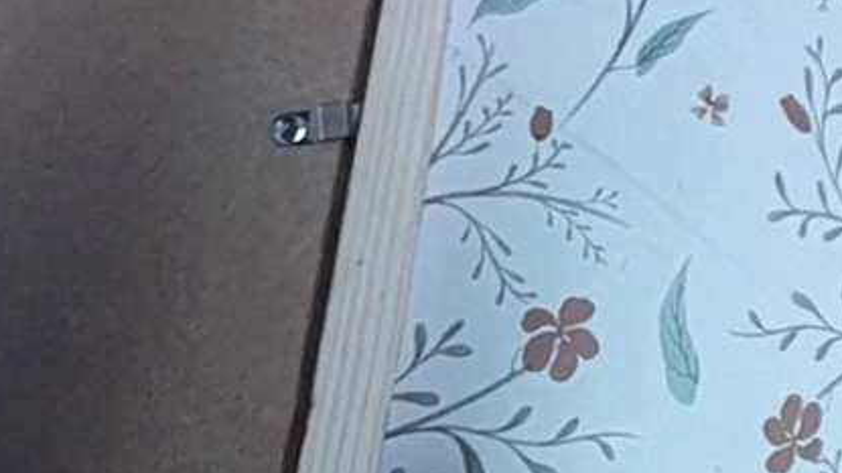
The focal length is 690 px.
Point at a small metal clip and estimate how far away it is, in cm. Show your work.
Pixel: (321, 122)
Endpoints: (273, 129), (358, 119)
Size in the image = √((358 - 273)² + (129 - 119)²) = 86 px
Physical size ≈ 1.9 cm
Distance from the camera = focal length · physical size / size in the image = 690 · 1.9 / 86 = 15.2 cm
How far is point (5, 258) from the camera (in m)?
0.144
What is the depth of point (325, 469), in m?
0.134
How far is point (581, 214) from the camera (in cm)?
14.7
